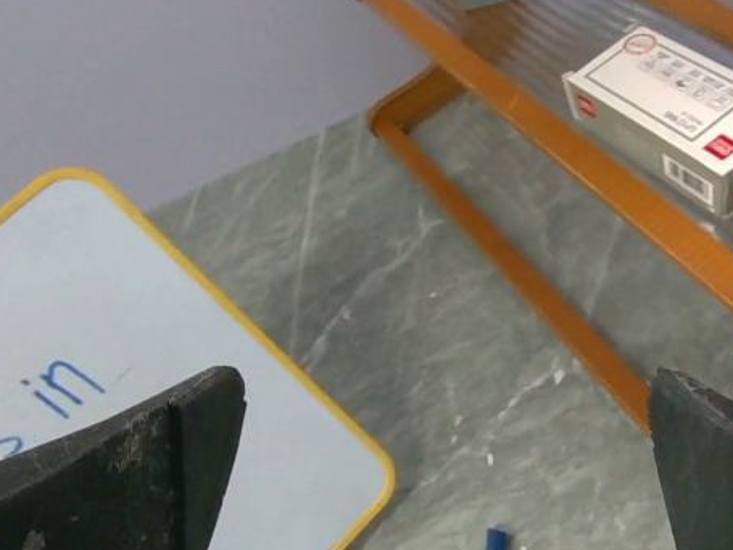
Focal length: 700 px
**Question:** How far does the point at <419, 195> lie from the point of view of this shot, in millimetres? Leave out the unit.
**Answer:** 644

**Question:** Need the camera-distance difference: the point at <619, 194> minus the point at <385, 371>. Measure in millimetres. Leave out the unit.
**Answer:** -198

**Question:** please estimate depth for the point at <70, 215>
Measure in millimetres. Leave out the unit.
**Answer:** 416

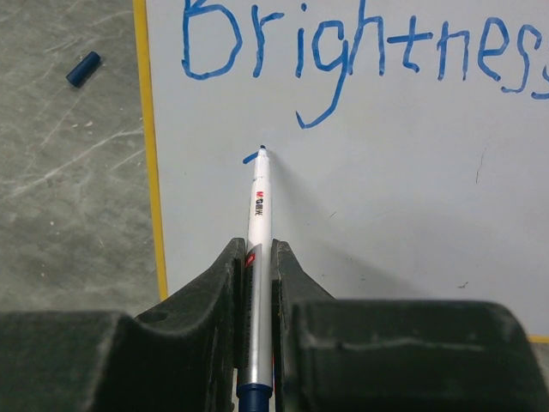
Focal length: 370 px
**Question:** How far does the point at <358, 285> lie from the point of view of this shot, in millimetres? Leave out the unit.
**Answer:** 258

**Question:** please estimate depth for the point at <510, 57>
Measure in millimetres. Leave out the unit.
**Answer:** 185

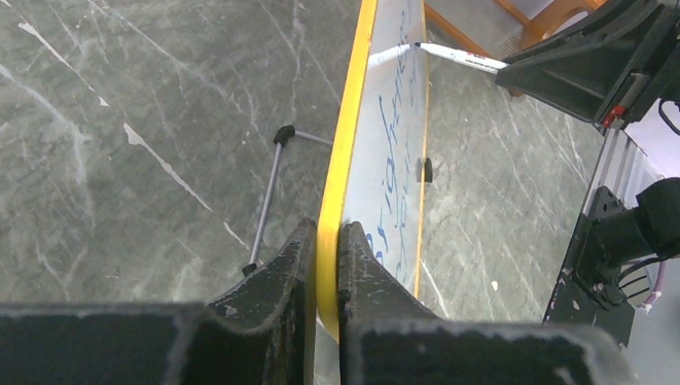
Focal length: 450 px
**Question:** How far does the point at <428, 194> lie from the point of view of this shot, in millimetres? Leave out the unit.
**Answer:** 488

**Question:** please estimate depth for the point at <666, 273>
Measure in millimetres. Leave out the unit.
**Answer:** 655

